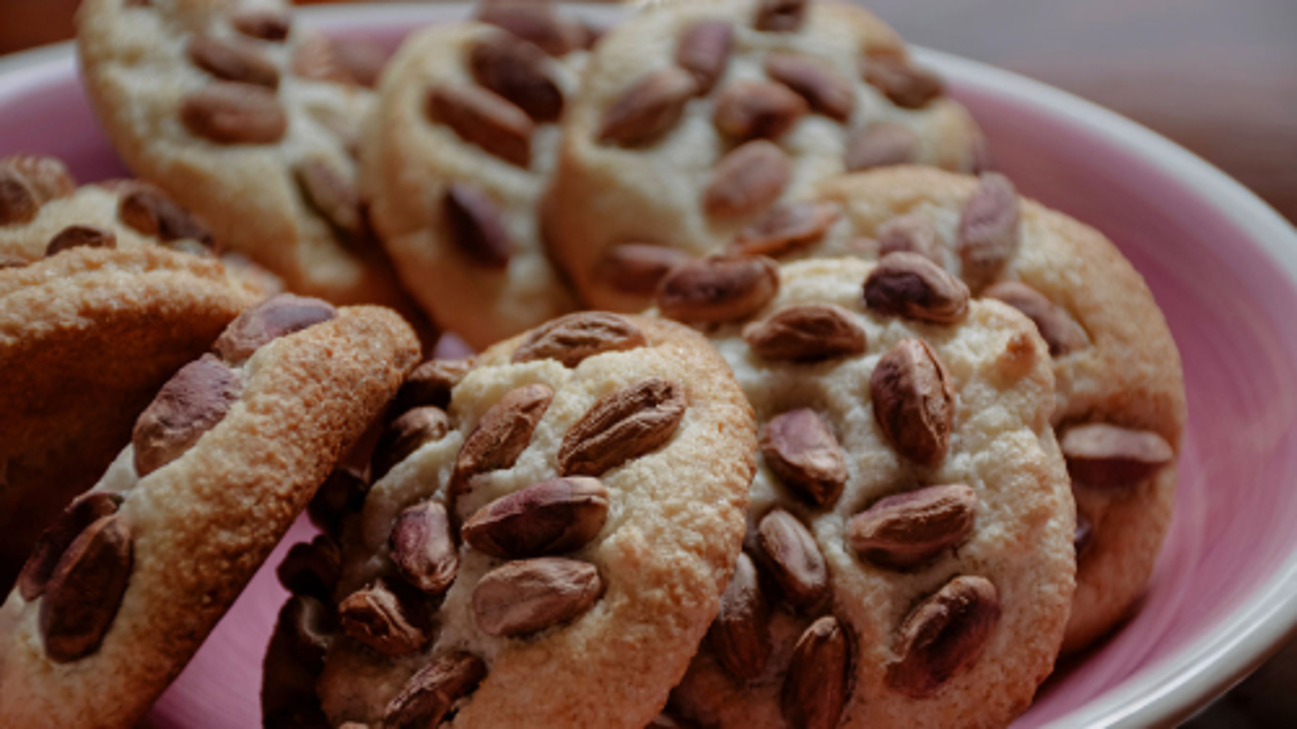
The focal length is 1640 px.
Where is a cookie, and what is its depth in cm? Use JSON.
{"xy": [1082, 346], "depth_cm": 19.9}
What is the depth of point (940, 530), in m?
0.17
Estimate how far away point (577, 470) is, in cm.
16.5
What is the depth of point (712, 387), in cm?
17.1
